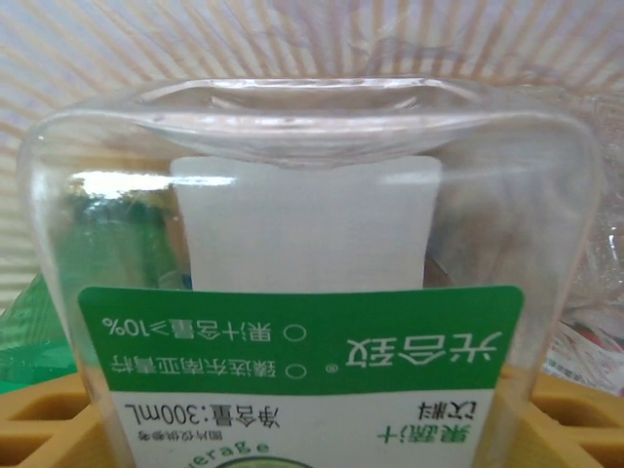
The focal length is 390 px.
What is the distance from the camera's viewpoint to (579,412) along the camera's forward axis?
0.07 meters

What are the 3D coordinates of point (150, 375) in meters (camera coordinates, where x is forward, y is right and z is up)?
(0.057, -0.024, -0.022)

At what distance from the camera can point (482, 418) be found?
0.192ft

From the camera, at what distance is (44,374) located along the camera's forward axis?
0.388 ft

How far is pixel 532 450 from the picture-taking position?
61 mm

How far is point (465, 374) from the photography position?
0.06m

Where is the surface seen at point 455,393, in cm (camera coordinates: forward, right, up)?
(5.8, 2.2, -2.4)

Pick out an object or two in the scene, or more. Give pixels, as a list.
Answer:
- clear bottle (312, 245)

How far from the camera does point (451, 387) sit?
5.7cm

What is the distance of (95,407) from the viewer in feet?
0.21

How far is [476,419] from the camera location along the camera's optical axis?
0.06 m
